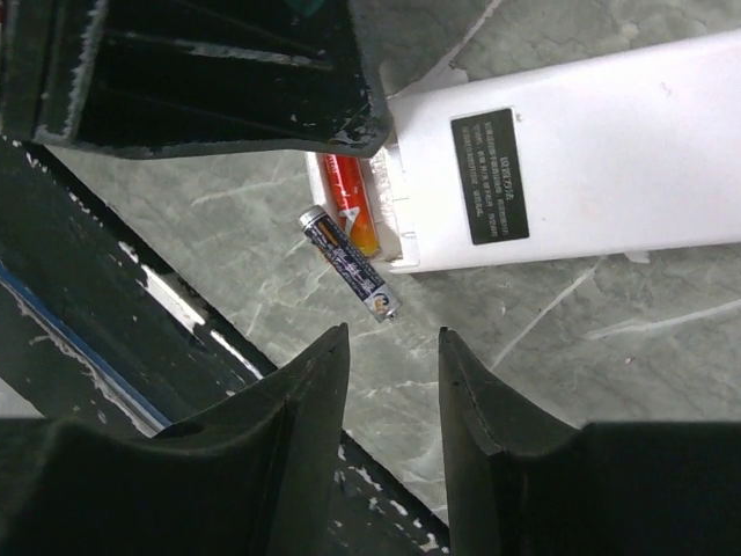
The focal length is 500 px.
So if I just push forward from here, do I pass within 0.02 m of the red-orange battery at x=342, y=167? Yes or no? No.
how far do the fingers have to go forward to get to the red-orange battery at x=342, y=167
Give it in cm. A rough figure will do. Still 5 cm.
